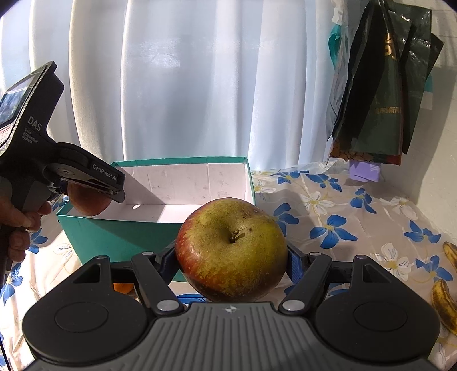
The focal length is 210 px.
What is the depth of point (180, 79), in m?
0.45
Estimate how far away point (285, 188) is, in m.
0.51
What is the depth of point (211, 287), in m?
0.09
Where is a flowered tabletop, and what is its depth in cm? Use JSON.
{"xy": [343, 217], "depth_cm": 39.8}
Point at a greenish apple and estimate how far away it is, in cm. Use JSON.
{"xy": [231, 249], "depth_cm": 9.9}
